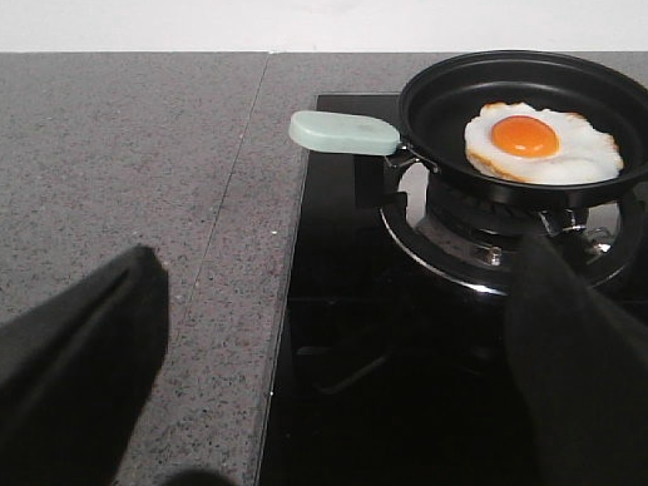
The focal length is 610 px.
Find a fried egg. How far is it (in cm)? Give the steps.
Pixel: (518, 142)
Edges: (465, 133), (622, 159)
Apparent size = √((622 - 465)² + (159 - 133)²) = 159 px
Physical size ≈ 9.4 cm
Distance = focal length × physical size / apparent size = 610 × 9.4 / 159 = 36.1 cm
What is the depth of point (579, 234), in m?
0.396
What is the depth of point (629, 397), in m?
0.079
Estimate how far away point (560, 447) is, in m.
0.093
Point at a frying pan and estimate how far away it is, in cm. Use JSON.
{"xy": [443, 98], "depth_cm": 44.1}
